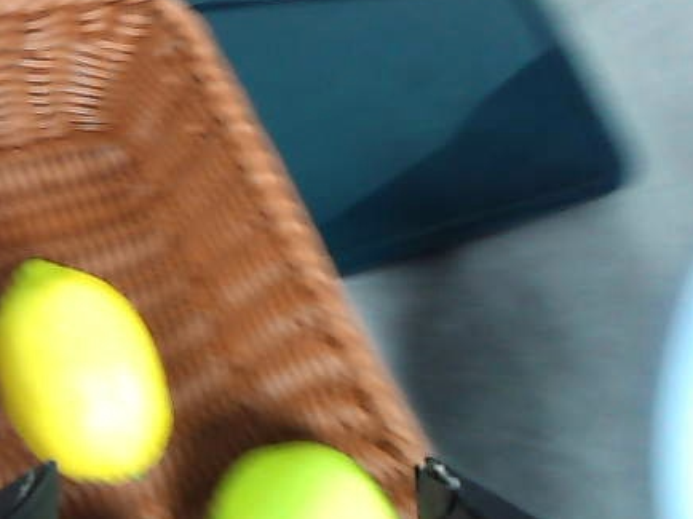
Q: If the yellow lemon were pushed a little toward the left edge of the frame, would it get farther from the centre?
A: Yes
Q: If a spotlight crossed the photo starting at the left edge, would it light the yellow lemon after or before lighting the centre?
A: Before
